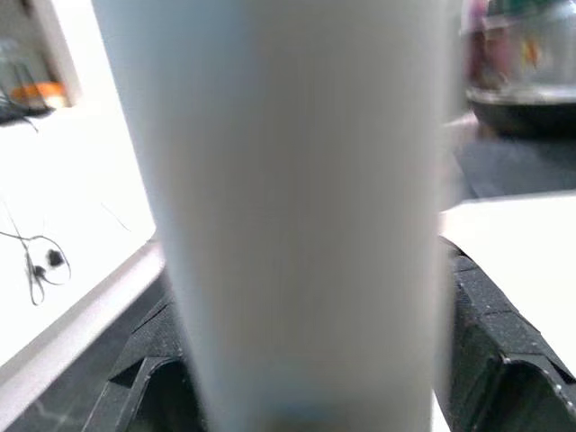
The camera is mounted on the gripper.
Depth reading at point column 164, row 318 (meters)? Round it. 0.07 metres, roughly.
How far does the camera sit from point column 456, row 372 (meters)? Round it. The camera is 0.07 metres from point column 456, row 372.
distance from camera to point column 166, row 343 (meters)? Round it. That's 0.06 metres.
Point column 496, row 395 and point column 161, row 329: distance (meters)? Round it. Estimated: 0.06 metres.
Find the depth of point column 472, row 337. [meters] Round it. Roughly 0.06 metres from the viewpoint.
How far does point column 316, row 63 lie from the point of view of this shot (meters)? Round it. Close to 0.05 metres.
